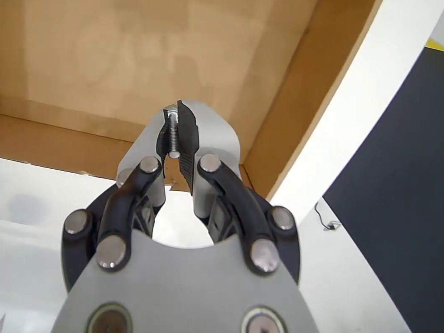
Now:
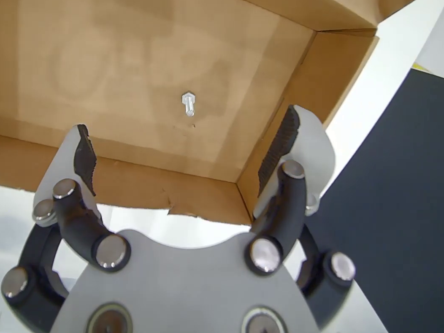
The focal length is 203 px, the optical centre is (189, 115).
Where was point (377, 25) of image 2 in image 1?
out of view
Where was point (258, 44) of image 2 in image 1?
[260, 15]
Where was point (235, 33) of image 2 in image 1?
[235, 3]
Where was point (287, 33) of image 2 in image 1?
[289, 1]
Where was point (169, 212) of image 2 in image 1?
[171, 188]
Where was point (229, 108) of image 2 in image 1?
[233, 84]
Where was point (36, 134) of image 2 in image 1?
[45, 115]
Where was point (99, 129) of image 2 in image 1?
[105, 109]
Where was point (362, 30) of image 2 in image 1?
out of view
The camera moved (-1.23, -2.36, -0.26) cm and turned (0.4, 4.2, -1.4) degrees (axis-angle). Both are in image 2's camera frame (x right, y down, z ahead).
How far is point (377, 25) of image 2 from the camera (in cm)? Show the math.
Same point in image 1: out of view, so can't triangulate
Depth: about 13.4 cm
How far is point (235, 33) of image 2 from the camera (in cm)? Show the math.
Same point in image 1: (235, 3)
Lens distortion: small
With the camera's turn undone = (235, 3) rotated by (-0.4, -4.2, 1.4) degrees = (222, 7)
Shift in y = 7 - 33 = -26 px
Pixels from centre = 7 - 115 = -108 px
Depth = (focal length * move down - pixels from centre * move ahead) / shift = (203 * (-2.36) - (-108) * (-0.26)) / (-26) = (-479.08 - 28.08) / (-26) = -507.16 / (-26) = 19.5 cm
